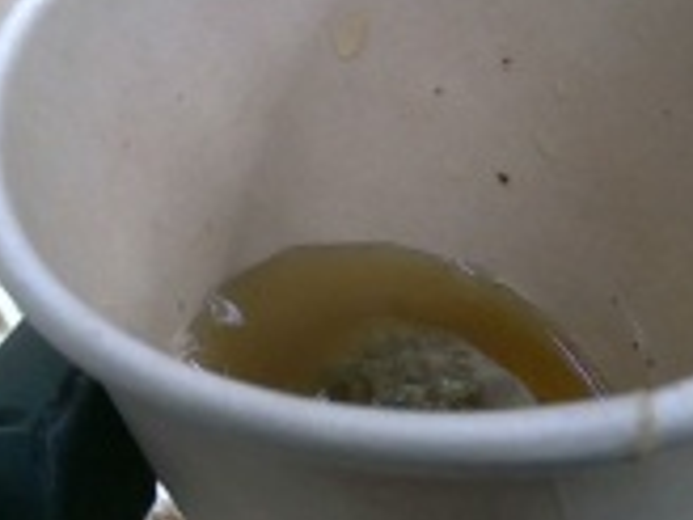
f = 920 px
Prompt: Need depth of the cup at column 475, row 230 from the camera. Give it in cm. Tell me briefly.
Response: Close to 13.0 cm.

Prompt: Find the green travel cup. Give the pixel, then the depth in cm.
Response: The camera can't see the green travel cup from here.

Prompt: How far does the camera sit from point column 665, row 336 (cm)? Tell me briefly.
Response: Around 10.9 cm.

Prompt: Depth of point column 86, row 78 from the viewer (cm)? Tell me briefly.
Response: About 8.2 cm from the camera.

